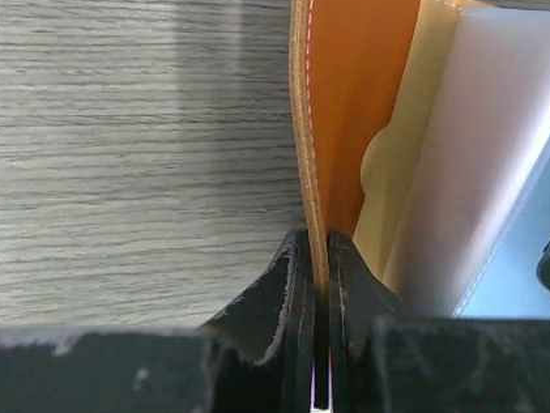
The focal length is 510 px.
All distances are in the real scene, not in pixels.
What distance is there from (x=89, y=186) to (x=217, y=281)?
4.6 centimetres

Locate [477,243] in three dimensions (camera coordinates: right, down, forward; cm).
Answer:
(4.7, 0.9, 11.6)

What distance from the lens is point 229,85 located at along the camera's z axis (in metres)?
0.139

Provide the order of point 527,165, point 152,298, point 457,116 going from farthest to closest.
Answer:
point 152,298 > point 457,116 > point 527,165

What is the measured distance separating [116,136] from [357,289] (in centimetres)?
7.8

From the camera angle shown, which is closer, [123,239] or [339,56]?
[339,56]

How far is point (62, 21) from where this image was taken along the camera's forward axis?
12.6cm

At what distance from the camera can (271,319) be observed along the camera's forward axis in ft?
0.280

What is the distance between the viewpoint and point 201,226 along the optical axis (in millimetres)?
151

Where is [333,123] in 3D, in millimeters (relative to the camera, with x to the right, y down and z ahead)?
(14, -19, 117)

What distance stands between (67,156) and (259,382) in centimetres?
10.9

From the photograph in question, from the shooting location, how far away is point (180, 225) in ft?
0.491

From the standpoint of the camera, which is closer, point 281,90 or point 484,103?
point 484,103

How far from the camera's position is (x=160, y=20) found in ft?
0.427

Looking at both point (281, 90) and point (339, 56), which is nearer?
point (339, 56)

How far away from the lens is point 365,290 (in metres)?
0.097

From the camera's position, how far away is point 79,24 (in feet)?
0.417

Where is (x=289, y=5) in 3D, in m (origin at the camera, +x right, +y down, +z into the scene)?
(0.004, -0.054, 0.135)

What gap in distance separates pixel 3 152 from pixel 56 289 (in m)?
0.040

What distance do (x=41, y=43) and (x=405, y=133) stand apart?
9.8cm

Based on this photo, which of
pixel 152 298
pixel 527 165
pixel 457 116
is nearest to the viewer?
pixel 527 165

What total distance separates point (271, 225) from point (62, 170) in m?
0.058

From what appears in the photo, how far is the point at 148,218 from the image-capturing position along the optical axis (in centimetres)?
14.7
